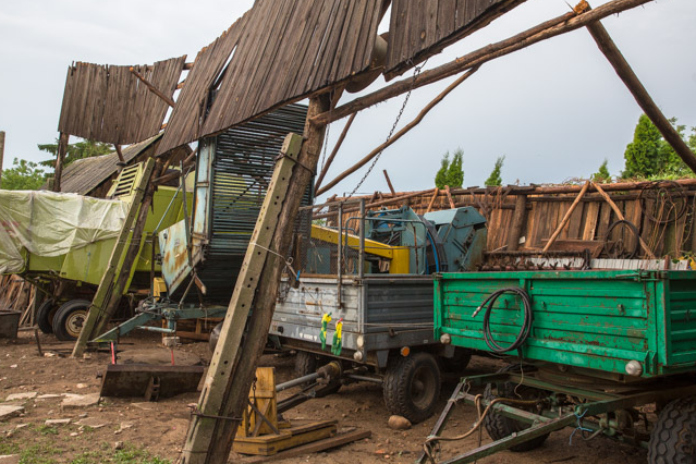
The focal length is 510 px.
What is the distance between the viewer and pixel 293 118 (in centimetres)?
770

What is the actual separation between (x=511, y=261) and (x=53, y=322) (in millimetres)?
9807

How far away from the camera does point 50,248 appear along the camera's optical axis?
1048 cm

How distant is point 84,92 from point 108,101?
793 millimetres

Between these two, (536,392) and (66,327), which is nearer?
(536,392)

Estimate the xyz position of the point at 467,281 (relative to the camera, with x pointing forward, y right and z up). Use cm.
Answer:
(462, 109, -45)

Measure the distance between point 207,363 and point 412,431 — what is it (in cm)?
431

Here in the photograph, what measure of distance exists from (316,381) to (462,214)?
386cm

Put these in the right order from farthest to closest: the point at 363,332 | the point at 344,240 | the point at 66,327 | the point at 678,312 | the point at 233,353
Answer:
the point at 66,327
the point at 344,240
the point at 363,332
the point at 233,353
the point at 678,312

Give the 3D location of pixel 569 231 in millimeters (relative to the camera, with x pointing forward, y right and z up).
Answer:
(10416, 4511, 7)

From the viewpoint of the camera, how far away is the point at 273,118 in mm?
7549

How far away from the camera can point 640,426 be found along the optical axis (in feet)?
19.0

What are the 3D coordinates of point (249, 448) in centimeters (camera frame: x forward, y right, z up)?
(465, -91, -200)

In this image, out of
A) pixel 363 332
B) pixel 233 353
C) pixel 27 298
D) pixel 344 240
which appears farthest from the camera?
pixel 27 298

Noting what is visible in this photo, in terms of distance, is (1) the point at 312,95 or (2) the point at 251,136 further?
(2) the point at 251,136

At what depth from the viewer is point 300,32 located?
19.6 feet

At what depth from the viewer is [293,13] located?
639 cm

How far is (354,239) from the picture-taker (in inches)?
321

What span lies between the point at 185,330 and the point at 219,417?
800cm

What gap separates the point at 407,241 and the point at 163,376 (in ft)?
13.4

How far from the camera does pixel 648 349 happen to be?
10.9ft

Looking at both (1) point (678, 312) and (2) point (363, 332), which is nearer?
(1) point (678, 312)

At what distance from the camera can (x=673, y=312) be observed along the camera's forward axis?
11.1 ft
